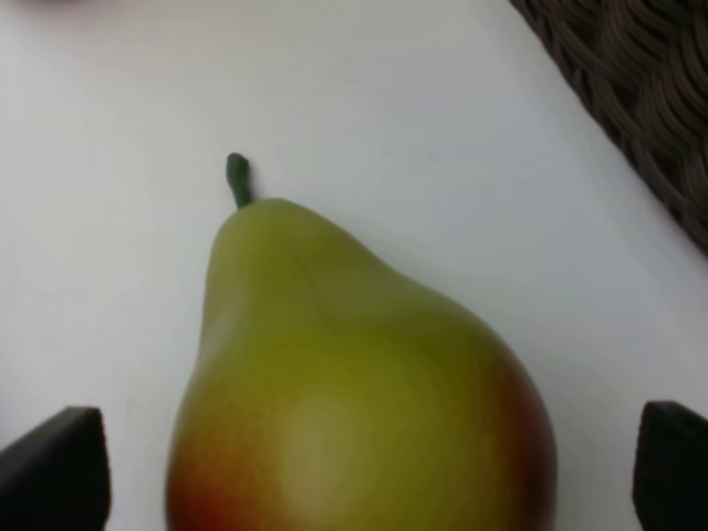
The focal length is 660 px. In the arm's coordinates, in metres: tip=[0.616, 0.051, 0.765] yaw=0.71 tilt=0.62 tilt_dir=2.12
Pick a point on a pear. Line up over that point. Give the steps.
Pear: at (352, 403)
Going straight down, the gripper lands at: (379, 442)
Error right in the image ≈ -0.008 m
Error up in the image ≈ 0.006 m
Image right, in the arm's axes = (cos(yaw), sin(yaw)) = (cos(0.71), sin(0.71)) = (0.758, 0.652)
Image up, in the arm's axes = (-sin(yaw), cos(yaw)) = (-0.652, 0.758)
Move = error right × image right + error up × image up = -0.008 × (0.758, 0.652) + 0.006 × (-0.652, 0.758) = (-0.010, -0.001) m
Target = tip + move = (0.616, 0.051) + (-0.010, -0.001) = (0.606, 0.050) m
Length of the move = √((-0.010)² + (-0.001)²) = 0.010 m
Lined up to begin with (within 0.02 m)? 0.010 < 0.02, so yes
